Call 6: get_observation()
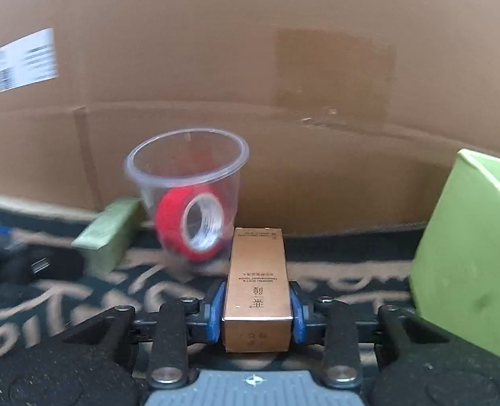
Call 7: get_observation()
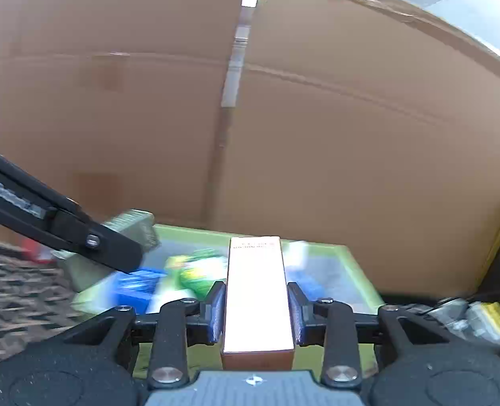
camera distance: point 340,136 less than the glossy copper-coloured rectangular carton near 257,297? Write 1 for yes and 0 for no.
0

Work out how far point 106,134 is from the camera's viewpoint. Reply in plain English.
Seen from the camera, point 106,134 lies at a depth of 346 millimeters.

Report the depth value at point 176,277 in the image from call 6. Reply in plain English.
From where the picture was taken, point 176,277 in the image from call 6 is about 174 millimeters away.

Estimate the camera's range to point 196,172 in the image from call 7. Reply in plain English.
Seen from the camera, point 196,172 in the image from call 7 lies at a depth of 372 millimeters.

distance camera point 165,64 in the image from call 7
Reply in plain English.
The distance between the lens and point 165,64 in the image from call 7 is 324 millimeters.

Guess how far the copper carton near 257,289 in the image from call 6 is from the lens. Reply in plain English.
The copper carton near 257,289 in the image from call 6 is at a depth of 124 millimeters.

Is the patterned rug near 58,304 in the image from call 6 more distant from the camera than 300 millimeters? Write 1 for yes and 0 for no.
0

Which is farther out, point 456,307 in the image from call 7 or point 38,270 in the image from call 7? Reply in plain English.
Between point 38,270 in the image from call 7 and point 456,307 in the image from call 7, the one that lies farther from the camera is point 456,307 in the image from call 7.

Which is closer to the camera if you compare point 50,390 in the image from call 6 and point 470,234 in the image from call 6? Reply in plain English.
Weighing point 50,390 in the image from call 6 against point 470,234 in the image from call 6 for camera distance, the nearer is point 50,390 in the image from call 6.

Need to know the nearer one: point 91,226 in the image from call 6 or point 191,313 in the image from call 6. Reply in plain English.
Out of point 91,226 in the image from call 6 and point 191,313 in the image from call 6, closest to the camera is point 191,313 in the image from call 6.

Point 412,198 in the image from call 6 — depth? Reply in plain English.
In camera coordinates, point 412,198 in the image from call 6 has a depth of 196 millimeters.

